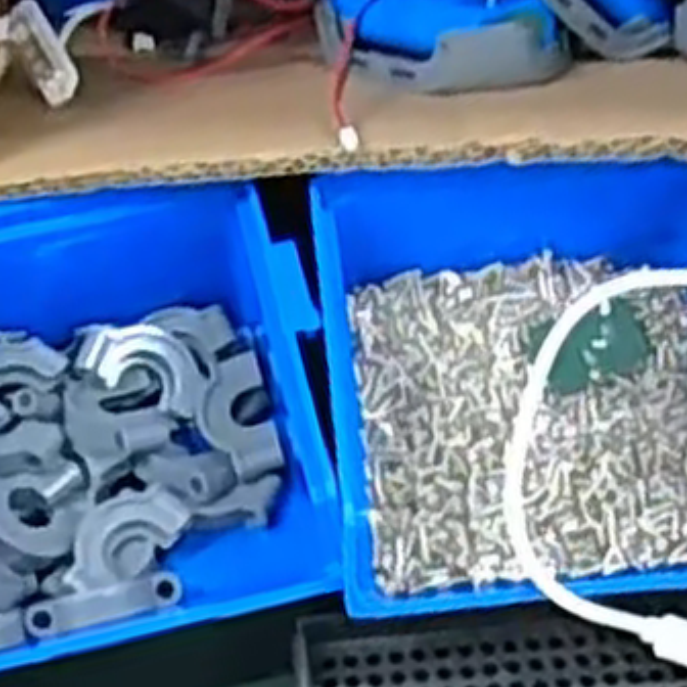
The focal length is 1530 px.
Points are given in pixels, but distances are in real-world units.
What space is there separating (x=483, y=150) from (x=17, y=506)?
160 mm

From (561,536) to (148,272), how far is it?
150 mm

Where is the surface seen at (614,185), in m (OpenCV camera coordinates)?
(0.079, -0.046, 0.449)

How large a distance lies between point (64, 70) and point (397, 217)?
0.113 meters

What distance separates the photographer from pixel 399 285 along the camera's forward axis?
449mm

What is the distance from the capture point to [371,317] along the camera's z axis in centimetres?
44.2

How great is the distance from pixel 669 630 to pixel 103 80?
24.3 cm

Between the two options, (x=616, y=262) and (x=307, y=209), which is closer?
(x=307, y=209)

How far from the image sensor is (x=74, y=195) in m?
0.430

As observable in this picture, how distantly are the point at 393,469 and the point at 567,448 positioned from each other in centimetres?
4.9

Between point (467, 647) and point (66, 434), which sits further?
point (66, 434)

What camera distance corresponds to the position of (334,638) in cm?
39.5

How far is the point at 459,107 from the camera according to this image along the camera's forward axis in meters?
0.437

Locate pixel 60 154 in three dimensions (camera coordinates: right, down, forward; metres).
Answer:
(-0.080, -0.053, 0.436)

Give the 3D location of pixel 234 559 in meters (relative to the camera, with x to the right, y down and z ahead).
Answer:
(-0.030, 0.060, 0.420)

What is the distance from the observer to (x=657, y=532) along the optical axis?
39.8 centimetres

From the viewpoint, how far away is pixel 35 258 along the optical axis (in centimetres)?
44.9

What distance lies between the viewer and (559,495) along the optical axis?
1.354 feet

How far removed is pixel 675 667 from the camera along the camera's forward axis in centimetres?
37.8

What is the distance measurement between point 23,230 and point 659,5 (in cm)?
20.7
